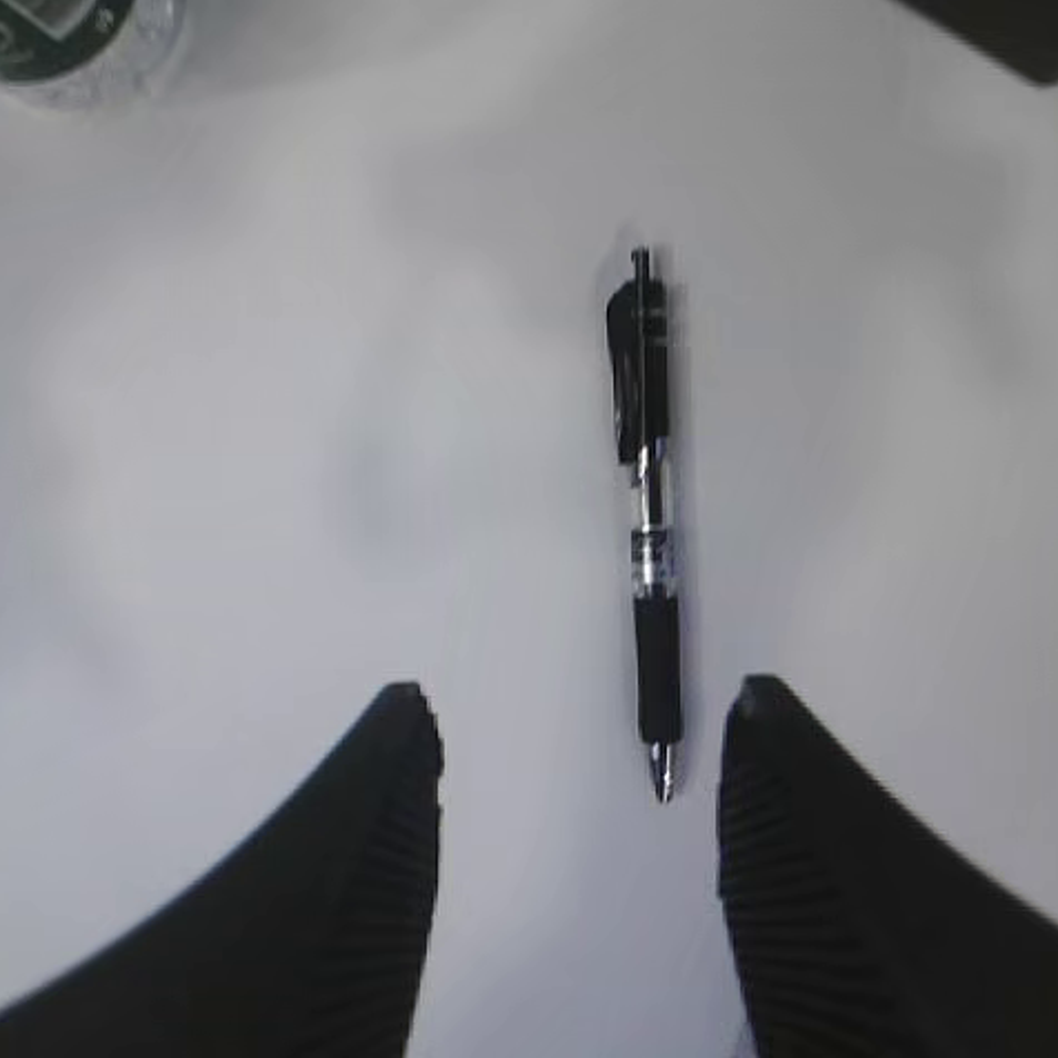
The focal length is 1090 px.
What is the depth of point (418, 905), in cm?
10.3
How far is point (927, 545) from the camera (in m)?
0.285
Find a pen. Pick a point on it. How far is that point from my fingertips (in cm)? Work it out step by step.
Where the fingertips would meet: pixel (571, 710), depth ≈ 12.1 cm
Pen: pixel (639, 303), depth ≈ 28.7 cm
Ahead = object depth - fingertip depth = 28.7 - 12.1 = 16.6 cm
Right of the fingertips ≈ 1.6 cm
Down from the fingertips ≈ -7.2 cm
Distance = √(ahead² + right² + down²) = √(16.6² + 1.6² + (-7.2)²) = 18.2 cm
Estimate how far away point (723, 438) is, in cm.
29.2
